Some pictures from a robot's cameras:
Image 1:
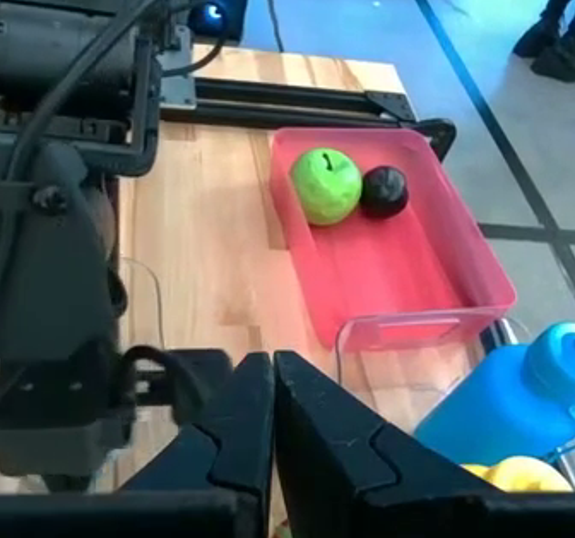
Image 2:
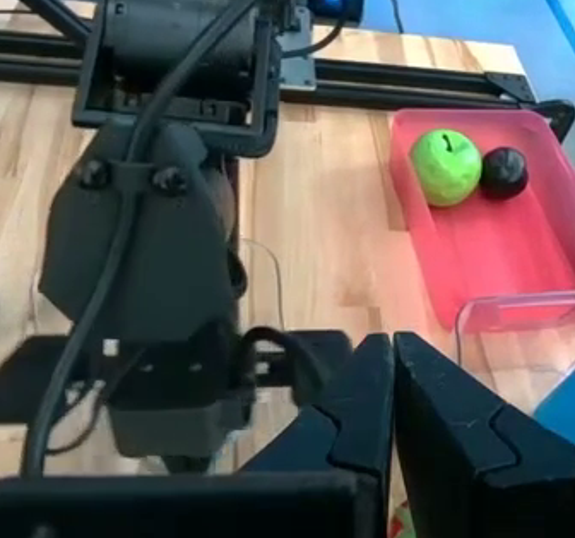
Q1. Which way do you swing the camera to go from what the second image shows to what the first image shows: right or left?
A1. right

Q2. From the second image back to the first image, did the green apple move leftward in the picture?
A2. yes

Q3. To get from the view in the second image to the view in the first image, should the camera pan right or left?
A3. right

